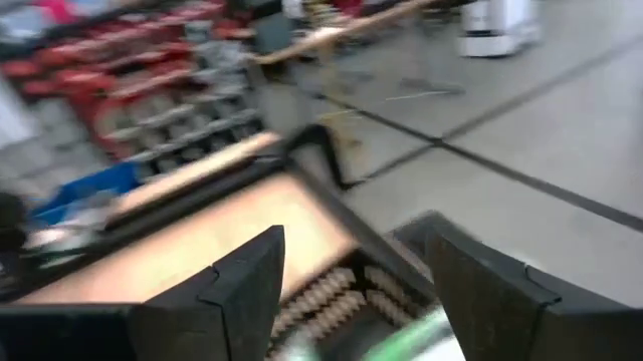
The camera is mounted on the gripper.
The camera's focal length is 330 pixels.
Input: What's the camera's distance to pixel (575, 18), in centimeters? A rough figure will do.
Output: 329
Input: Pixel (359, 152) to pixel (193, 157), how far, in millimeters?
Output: 1093
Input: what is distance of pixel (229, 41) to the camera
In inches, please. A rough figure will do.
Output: 73
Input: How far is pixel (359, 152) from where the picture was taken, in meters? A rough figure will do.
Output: 2.27
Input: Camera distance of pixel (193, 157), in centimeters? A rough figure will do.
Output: 203
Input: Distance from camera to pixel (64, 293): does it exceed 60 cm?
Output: no
